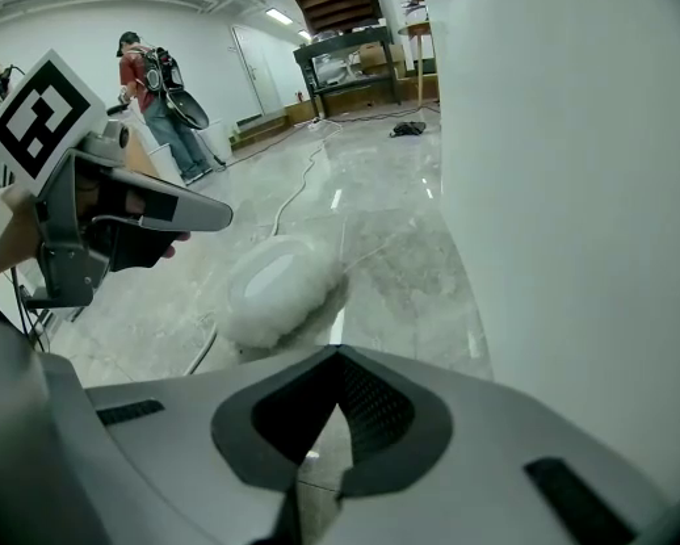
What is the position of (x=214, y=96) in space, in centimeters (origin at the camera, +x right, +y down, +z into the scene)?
(-184.5, -251.9, 193.9)

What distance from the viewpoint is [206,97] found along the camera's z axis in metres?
1.828

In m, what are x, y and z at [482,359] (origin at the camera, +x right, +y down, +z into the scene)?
(0.139, 0.088, 0.166)

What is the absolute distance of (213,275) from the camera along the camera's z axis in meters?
0.365

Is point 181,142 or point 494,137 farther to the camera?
point 181,142

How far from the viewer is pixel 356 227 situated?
351mm

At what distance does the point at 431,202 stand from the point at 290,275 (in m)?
0.299

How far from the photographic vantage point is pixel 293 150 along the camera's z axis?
99.9 centimetres

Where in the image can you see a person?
(156,101)

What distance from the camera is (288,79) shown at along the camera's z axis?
3432 millimetres

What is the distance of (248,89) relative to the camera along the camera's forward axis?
254.6 cm

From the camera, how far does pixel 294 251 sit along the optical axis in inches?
8.95

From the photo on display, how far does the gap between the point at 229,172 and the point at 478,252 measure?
1.422 metres

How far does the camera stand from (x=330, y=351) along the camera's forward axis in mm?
102

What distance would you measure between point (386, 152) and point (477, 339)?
0.633 m

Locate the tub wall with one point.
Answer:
[596,181]

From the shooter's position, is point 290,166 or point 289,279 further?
point 290,166

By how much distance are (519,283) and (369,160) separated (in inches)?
23.26

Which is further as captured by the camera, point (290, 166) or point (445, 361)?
point (290, 166)
